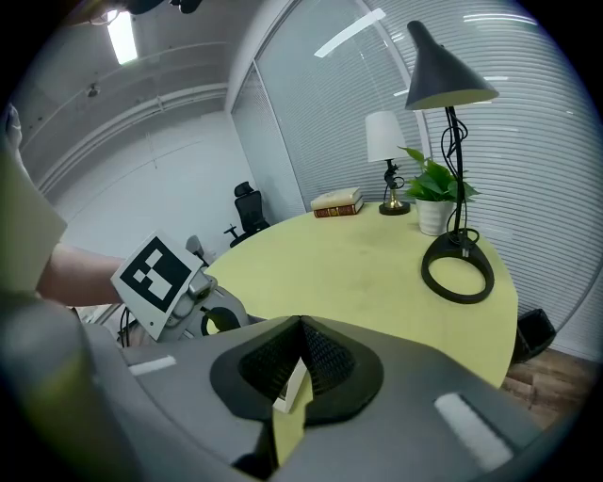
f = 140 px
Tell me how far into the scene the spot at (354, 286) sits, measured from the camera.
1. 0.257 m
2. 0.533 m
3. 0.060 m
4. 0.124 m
1. 0.257 m
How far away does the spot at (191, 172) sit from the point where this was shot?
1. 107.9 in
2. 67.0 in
2. 67.0 in
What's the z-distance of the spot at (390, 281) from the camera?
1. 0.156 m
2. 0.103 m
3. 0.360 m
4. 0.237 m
4. 0.237 m
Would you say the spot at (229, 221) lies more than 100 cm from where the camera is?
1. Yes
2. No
1. Yes
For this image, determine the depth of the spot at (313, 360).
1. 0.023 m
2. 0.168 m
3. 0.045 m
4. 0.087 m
4. 0.087 m
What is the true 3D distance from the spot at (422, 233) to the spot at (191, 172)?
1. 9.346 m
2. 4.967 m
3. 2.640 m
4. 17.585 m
3. 2.640 m
